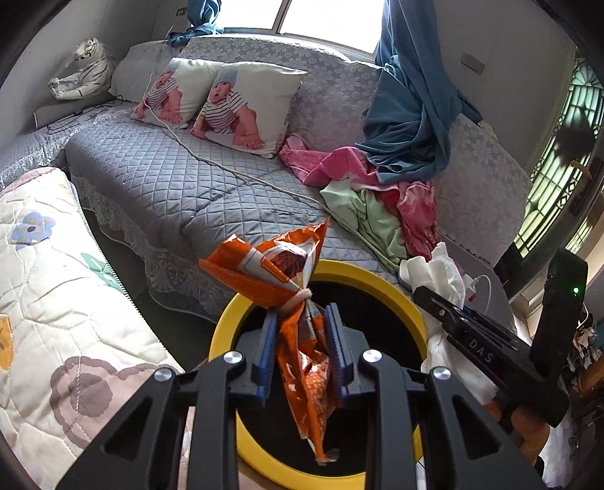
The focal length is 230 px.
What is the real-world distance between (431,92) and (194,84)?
3.044ft

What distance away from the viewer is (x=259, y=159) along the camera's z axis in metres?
0.720

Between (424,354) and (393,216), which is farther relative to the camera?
(393,216)

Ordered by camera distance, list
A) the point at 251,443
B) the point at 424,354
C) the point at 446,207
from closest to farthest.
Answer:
the point at 251,443
the point at 424,354
the point at 446,207

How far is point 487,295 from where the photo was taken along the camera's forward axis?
57.7 centimetres

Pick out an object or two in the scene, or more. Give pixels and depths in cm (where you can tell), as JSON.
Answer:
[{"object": "floral quilt", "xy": [49, 287]}, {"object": "yellow-rimmed bin", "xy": [222, 331], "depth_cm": 19.2}, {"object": "orange snack bag", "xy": [271, 275], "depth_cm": 11.1}, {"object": "grey quilted sofa", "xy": [181, 176], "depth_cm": 50.3}]

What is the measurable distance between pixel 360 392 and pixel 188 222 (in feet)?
1.520

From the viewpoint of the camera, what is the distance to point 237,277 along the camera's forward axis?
4.30 inches

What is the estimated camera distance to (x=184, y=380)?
6.9 centimetres

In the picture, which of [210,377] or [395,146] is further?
[395,146]

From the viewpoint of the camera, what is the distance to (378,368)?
0.226 ft

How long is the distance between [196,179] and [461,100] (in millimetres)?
1046

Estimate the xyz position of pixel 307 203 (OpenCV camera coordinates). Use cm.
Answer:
(1.3, -13.5, 58.3)

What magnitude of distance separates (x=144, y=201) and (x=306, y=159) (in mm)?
500

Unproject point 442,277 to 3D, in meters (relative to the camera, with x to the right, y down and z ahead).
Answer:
(0.128, 0.019, 0.182)

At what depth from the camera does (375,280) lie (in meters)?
0.297

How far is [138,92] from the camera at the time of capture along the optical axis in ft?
2.999

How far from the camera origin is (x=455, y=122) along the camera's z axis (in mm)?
635
